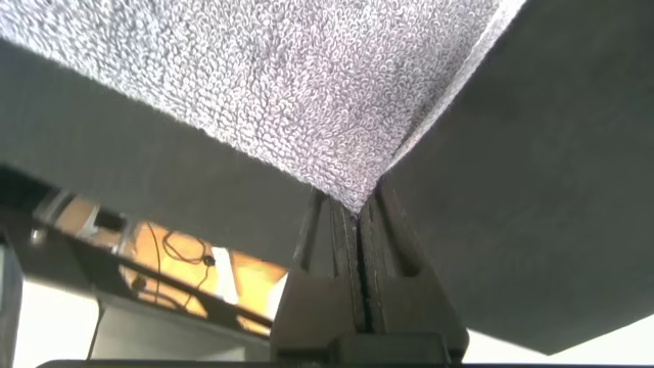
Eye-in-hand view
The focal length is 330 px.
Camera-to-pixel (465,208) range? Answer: 20.1cm
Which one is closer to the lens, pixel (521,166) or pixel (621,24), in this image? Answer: pixel (621,24)
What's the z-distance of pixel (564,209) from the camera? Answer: 19.8cm
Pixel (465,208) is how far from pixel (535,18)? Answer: 10.4cm
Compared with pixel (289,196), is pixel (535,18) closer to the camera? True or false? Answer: true
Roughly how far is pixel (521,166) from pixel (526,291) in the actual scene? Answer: 12.1cm
